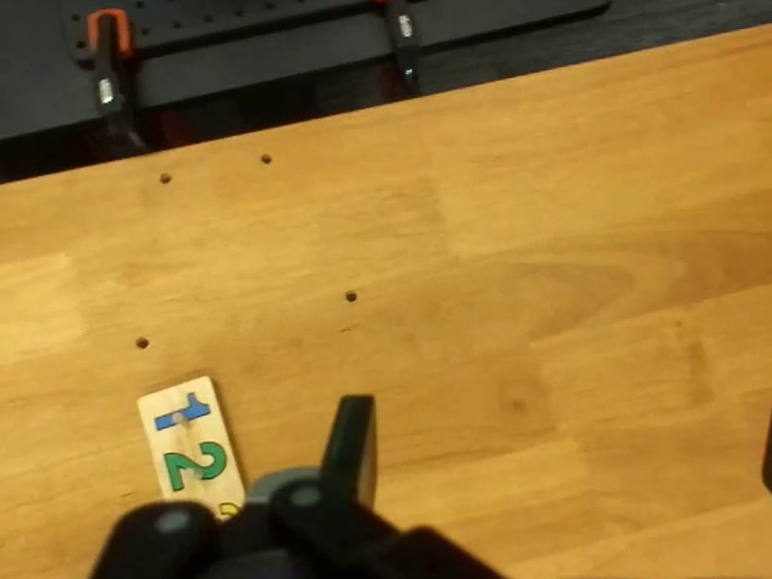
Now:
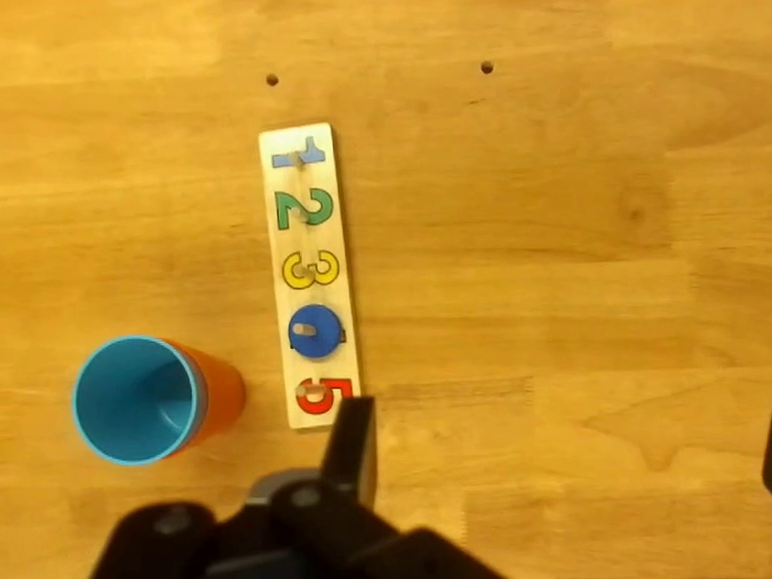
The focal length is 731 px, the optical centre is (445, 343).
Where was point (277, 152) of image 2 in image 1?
[159, 414]
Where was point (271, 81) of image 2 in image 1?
[141, 344]
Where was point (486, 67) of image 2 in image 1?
[350, 296]
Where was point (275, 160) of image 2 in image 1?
[158, 422]
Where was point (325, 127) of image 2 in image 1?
[204, 380]
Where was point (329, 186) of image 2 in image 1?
[218, 437]
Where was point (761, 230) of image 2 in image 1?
[630, 397]
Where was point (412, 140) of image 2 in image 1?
[293, 375]
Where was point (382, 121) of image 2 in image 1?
[260, 362]
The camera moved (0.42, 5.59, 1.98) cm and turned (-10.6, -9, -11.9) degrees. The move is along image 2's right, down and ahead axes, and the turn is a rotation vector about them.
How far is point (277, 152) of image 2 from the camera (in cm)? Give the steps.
Match in image 1: (159, 414)
Lens distortion: small
With the camera's turn undone = (159, 414) rotated by (10.6, 9, 11.9) degrees = (289, 232)
Parallax in y = 232 - 152 = 80 px
Pixels from centre = 232 - 343 = -111 px
Depth = (focal length * move down - pixels from centre * move ahead) / parallax = (731 * 5.59 - (-111) * 1.98) / 80 = (4086.29 - (-219.78)) / 80 = 4306.07 / 80 = 53.8 cm
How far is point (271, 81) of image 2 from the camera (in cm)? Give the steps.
Match in image 1: (141, 344)
Lens distortion: small
With the camera's turn undone = (141, 344) rotated by (10.6, 9, 11.9) degrees = (282, 161)
Parallax in y = 161 - 81 = 80 px
Pixels from centre = 161 - 343 = -182 px
Depth = (focal length * move down - pixels from centre * move ahead) / parallax = (731 * 5.59 - (-182) * 1.98) / 80 = (4086.29 - (-360.36)) / 80 = 4446.65 / 80 = 55.6 cm
